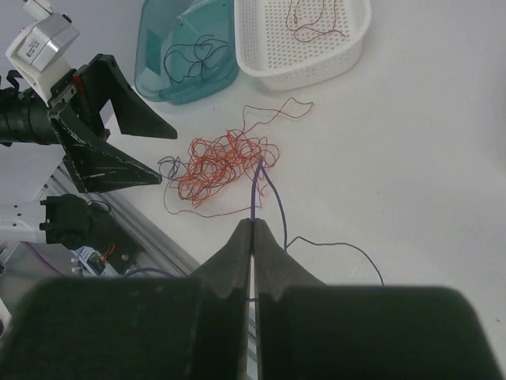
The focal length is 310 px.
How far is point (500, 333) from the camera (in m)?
0.367
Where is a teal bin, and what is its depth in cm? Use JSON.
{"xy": [185, 63], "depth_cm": 74.5}
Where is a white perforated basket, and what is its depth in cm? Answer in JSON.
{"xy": [269, 53], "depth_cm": 65.2}
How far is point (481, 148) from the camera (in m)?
0.445
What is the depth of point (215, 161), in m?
0.610
